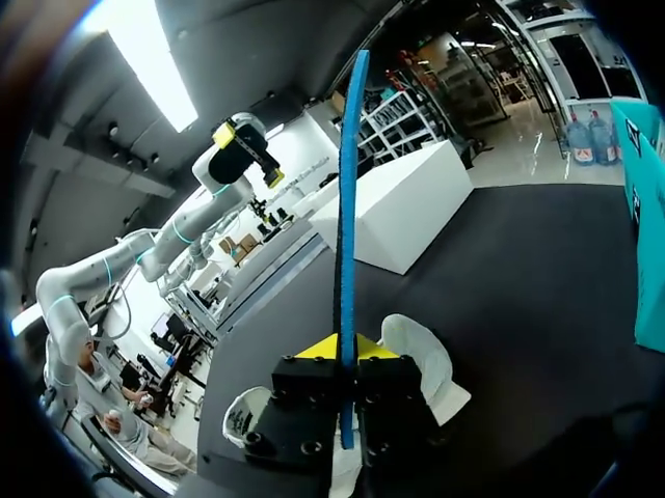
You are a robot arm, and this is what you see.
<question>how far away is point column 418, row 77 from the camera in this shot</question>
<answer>213 cm</answer>
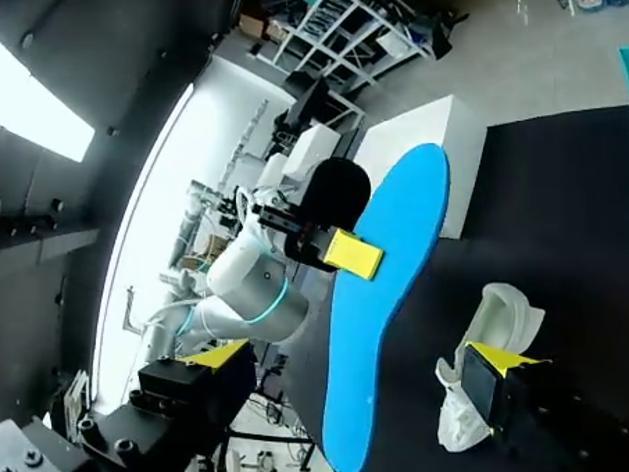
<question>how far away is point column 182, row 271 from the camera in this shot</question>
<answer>142 cm</answer>
